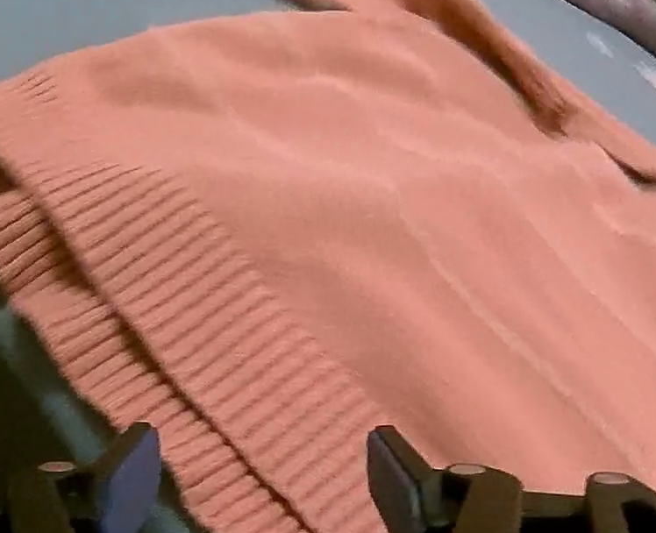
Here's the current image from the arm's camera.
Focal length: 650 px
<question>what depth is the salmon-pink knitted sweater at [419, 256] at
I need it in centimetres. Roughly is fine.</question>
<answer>Approximately 31 cm.</answer>
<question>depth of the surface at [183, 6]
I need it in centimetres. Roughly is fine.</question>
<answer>Approximately 45 cm.</answer>
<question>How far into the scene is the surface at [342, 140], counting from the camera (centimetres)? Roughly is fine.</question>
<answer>Approximately 36 cm.</answer>
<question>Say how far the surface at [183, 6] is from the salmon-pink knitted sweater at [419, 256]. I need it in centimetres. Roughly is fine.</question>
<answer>Approximately 28 cm.</answer>
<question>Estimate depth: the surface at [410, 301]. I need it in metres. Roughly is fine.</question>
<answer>Approximately 0.28 m.</answer>
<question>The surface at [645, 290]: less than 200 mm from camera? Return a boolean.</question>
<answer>False</answer>
